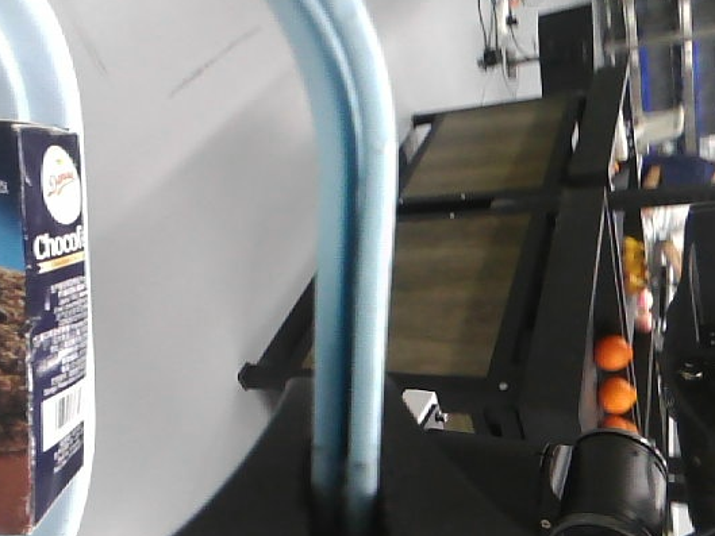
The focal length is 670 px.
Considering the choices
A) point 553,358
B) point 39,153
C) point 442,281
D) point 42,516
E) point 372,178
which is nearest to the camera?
point 372,178

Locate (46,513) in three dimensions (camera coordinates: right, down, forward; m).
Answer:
(-0.105, 0.083, 0.227)

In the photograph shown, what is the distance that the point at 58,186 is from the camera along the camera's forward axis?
20.3 cm

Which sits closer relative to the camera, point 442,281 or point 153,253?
point 153,253

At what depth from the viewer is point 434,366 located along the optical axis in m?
1.381

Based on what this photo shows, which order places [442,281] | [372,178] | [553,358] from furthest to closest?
[442,281], [553,358], [372,178]

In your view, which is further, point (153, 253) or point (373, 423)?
point (153, 253)

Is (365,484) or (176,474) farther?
(176,474)

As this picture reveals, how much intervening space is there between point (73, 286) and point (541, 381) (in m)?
1.089

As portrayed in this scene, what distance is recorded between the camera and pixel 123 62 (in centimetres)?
123.8

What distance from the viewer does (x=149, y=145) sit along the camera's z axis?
129.6cm

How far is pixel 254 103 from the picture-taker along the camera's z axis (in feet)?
5.312

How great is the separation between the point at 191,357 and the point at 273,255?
0.397 meters

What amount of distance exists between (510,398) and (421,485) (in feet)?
3.871

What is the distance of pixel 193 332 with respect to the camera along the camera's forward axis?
1386mm

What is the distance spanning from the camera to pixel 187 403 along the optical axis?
1355mm

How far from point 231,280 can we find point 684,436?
1.247m

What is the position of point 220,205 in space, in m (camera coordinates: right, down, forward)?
(-0.306, -0.140, 1.484)

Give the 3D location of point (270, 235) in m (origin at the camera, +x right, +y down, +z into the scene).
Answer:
(-0.218, -0.082, 1.671)

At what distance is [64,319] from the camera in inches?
8.61

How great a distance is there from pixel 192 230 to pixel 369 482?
1365mm

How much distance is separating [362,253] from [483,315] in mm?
1384

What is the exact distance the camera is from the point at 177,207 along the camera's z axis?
53.56 inches
